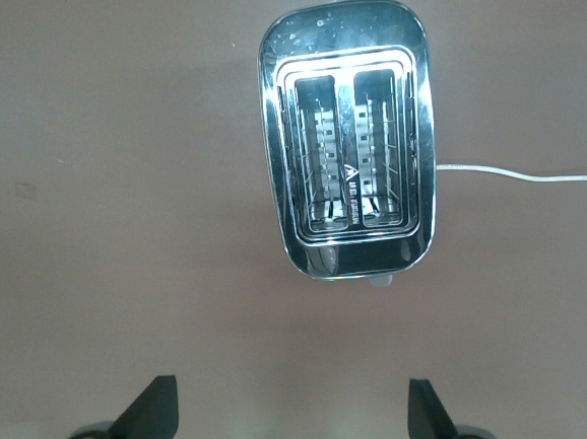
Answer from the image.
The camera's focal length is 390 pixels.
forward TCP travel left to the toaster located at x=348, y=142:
227 millimetres
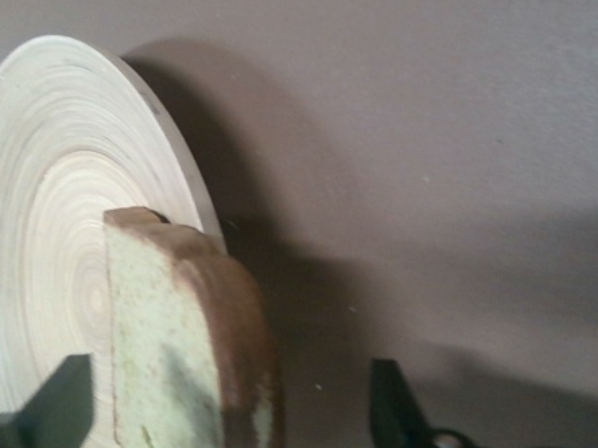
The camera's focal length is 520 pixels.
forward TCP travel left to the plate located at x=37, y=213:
186 millimetres
